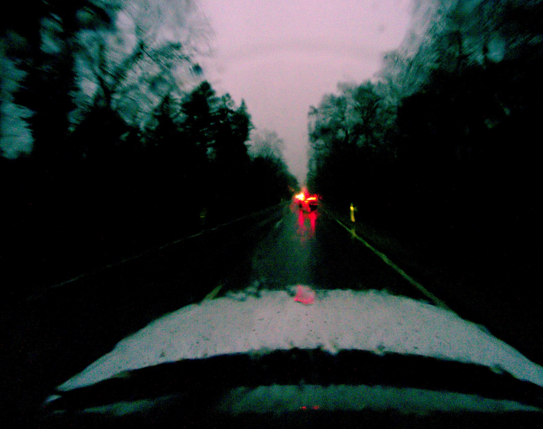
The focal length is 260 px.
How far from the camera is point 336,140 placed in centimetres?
3900

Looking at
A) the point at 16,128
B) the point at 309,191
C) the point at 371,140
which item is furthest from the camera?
the point at 371,140

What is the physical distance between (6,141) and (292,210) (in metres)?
20.7

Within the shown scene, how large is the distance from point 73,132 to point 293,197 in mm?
18062

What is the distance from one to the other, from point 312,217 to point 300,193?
298 centimetres

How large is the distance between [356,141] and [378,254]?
110 ft

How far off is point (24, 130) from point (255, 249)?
1179cm

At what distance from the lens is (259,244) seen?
806cm

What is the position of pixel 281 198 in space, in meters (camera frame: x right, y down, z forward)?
(2.87, -3.95, 63.73)

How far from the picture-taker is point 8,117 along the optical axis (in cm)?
1175

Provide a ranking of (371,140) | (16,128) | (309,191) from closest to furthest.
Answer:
(16,128)
(309,191)
(371,140)

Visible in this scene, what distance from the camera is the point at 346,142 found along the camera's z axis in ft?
122

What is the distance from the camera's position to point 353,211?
1400 cm

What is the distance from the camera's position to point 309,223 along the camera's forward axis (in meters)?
27.5

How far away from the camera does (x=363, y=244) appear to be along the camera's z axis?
7.85 m

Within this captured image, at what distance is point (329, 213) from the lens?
66.4 feet

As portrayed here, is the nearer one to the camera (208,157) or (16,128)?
(16,128)

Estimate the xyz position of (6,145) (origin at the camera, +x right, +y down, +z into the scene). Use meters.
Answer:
(-10.90, -2.90, 12.09)

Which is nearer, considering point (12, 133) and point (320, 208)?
point (12, 133)

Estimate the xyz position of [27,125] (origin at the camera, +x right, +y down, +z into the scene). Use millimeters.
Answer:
(-10112, -3727, 11995)

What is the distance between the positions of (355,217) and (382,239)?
5.47 m

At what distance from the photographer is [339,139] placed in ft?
128
